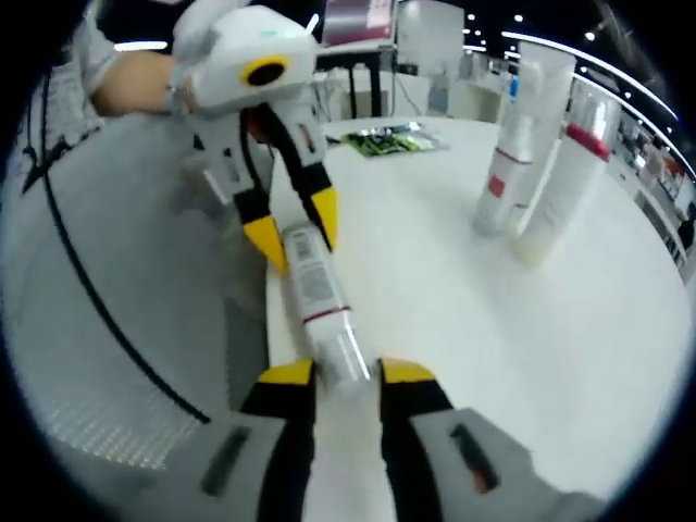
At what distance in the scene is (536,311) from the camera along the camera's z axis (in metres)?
0.130

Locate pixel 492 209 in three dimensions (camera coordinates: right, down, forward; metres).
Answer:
(0.121, -0.043, 0.162)

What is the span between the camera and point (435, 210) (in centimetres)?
21.2

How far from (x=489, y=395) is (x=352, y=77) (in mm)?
1760

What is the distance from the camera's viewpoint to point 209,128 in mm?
112

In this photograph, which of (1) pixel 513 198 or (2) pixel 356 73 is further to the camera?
(2) pixel 356 73

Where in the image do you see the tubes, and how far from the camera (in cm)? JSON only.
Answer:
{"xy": [510, 141], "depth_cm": 11.7}

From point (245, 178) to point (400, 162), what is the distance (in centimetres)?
21.9

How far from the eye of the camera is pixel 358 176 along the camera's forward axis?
262 millimetres

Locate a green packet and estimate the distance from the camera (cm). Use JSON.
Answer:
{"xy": [385, 139], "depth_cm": 33.9}

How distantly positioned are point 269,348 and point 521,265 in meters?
0.213

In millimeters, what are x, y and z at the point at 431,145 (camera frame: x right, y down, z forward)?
(136, -189, 325)

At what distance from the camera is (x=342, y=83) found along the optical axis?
55.02 inches

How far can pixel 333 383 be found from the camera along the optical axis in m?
0.095

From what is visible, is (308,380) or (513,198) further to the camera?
(513,198)

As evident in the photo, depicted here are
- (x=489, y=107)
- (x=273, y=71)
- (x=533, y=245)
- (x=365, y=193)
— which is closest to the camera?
(x=273, y=71)

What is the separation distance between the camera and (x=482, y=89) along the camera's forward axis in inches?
85.68

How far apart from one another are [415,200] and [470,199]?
6.6 centimetres

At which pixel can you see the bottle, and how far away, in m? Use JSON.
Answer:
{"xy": [315, 295], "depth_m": 0.122}

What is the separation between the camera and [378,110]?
0.671m
